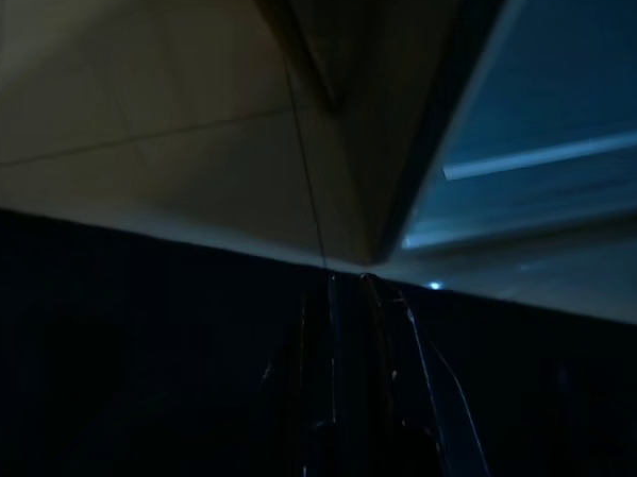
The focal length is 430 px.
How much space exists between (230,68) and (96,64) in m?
0.263

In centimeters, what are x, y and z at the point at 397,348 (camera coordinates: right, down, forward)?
(1.3, 1.8, 7.1)

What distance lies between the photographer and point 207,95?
2.671 ft

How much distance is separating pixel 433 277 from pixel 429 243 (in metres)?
0.092

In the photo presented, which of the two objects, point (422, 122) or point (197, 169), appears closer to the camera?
point (422, 122)

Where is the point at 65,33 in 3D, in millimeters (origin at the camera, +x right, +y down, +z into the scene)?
(-505, -410, 851)

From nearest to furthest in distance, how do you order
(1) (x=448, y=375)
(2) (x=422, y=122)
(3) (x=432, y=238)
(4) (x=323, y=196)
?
1. (1) (x=448, y=375)
2. (2) (x=422, y=122)
3. (3) (x=432, y=238)
4. (4) (x=323, y=196)

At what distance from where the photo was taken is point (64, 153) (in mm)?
792

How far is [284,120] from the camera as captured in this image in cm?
80.5

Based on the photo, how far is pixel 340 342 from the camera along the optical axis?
7.9 centimetres

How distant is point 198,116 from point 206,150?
7.4 cm

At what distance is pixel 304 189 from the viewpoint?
75.5 centimetres

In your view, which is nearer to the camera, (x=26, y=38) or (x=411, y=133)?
(x=411, y=133)

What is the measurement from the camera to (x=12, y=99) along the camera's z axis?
81.8cm

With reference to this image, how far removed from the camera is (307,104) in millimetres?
809

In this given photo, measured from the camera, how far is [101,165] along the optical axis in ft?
2.578

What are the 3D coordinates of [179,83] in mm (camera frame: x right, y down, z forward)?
(-266, -297, 820)

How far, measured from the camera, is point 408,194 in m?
0.435

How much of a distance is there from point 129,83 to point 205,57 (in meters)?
0.154

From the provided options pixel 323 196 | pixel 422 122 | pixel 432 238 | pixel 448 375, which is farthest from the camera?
pixel 323 196

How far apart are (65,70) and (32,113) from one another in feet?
0.340

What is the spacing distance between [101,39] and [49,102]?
161mm

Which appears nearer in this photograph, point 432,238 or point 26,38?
point 432,238
